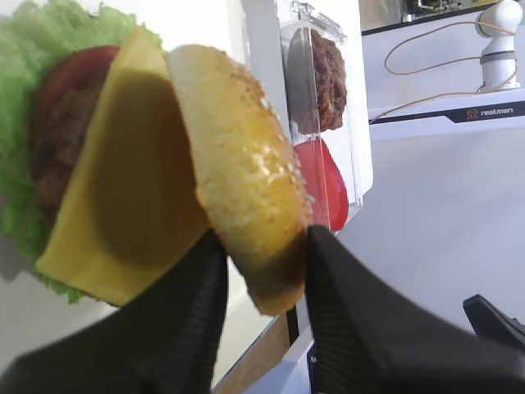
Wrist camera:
In a y-up frame laid over the photo, is the y component of the offset vector from the bright green ruffled lettuce seen at column 41, row 36 toward the cheese seen at column 132, row 217 negative or positive?
negative
If you rotated the image a half turn, which side of the cheese seen at column 132, row 217 would the bright green ruffled lettuce seen at column 41, row 36 be on, left or right?
right
In this frame rotated by 180 degrees, is the bright green ruffled lettuce seen at column 41, row 36 to the right or left of the cheese seen at column 132, row 217?
right
Scanning upward from the bottom edge of the image, which of the cheese seen at column 132, row 217 or the bright green ruffled lettuce seen at column 41, row 36 do you hit first?
the cheese
